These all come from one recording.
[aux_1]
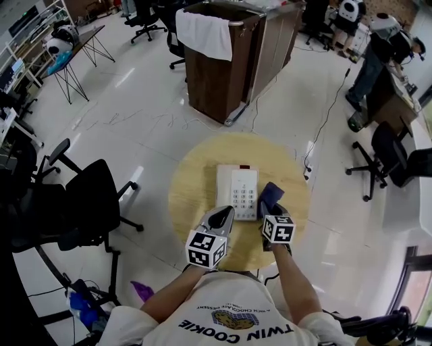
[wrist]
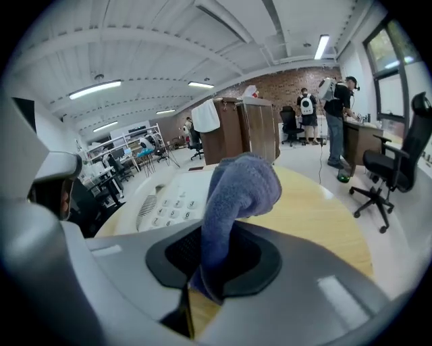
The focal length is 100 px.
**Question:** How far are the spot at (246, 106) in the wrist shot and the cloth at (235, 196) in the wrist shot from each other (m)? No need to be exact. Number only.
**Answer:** 1.01

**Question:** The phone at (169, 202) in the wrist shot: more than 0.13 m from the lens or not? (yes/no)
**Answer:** Yes.

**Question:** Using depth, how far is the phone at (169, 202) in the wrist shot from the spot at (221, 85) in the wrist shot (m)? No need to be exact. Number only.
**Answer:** 5.09

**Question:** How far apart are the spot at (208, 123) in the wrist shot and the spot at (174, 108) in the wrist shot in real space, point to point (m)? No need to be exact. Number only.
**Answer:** 5.52

